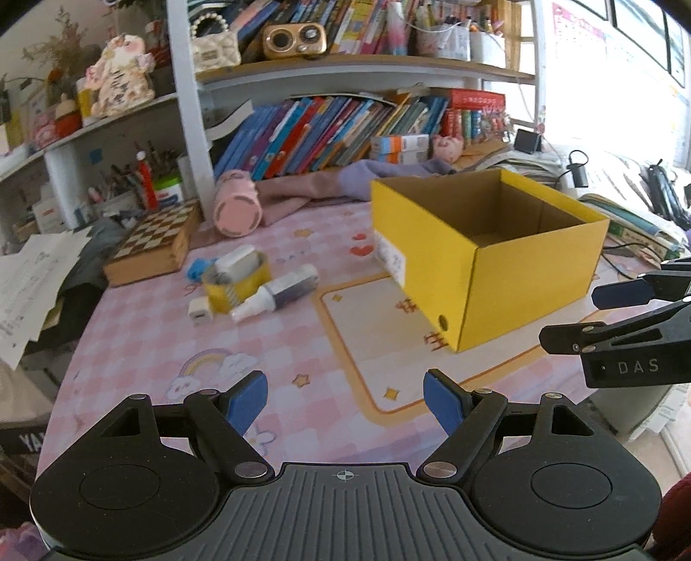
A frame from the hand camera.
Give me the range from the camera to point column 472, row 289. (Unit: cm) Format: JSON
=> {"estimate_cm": 26.1}
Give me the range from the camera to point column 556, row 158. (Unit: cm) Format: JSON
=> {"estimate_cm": 66.7}
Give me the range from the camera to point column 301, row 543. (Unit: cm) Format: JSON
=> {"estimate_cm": 4.1}
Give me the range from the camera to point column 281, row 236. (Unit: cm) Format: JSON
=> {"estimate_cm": 55.6}
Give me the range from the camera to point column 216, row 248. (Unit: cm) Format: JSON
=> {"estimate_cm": 54.4}
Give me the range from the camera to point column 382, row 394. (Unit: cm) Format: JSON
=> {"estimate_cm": 27.8}
